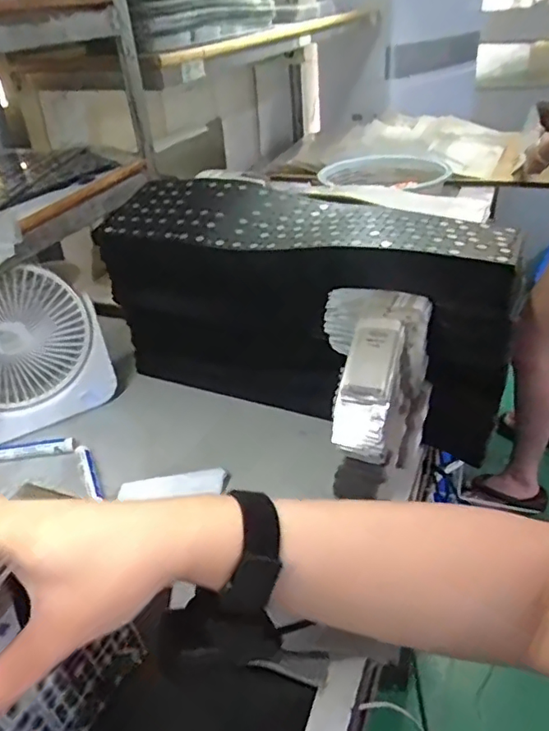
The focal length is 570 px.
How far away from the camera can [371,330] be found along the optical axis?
49.4cm

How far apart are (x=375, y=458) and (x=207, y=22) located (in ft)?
2.31

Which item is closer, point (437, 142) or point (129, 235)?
point (129, 235)

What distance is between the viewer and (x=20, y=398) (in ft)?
2.19

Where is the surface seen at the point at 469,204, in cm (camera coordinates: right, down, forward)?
(32.9, -27.1, 96.2)

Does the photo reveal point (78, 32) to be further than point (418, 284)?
Yes

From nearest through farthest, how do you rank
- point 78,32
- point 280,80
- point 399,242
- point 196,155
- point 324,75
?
point 399,242 → point 78,32 → point 196,155 → point 280,80 → point 324,75

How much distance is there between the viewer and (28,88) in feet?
2.64

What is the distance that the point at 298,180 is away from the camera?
158.1cm

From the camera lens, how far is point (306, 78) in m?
1.93

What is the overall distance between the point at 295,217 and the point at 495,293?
23.1cm

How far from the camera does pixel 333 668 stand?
415 millimetres

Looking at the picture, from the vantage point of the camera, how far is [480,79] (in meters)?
2.37

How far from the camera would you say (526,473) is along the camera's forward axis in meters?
1.75

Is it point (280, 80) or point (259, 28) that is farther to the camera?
point (280, 80)

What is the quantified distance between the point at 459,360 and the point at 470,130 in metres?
1.78

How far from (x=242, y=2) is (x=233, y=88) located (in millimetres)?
496

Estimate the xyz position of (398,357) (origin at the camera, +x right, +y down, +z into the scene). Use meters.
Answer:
(0.106, -0.007, 0.491)

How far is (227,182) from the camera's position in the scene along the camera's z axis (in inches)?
25.85

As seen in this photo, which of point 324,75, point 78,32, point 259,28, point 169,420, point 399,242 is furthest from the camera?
point 324,75

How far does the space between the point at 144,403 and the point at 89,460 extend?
134mm

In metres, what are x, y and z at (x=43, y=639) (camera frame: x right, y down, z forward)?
(-0.107, 0.126, 0.263)

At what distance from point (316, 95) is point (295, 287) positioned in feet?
5.54
